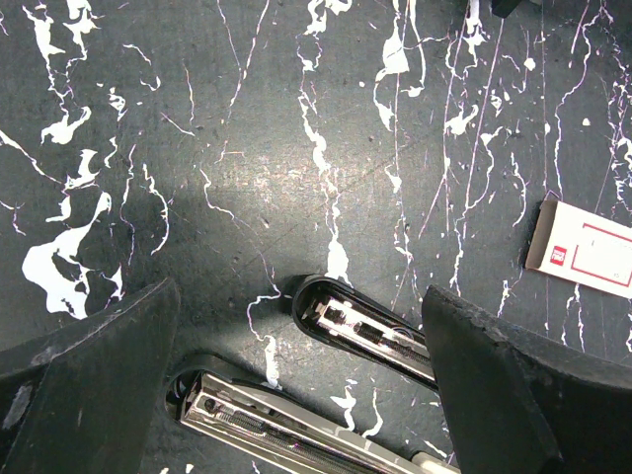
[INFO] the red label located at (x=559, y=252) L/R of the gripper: right
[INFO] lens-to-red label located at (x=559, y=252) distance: 9.0 in
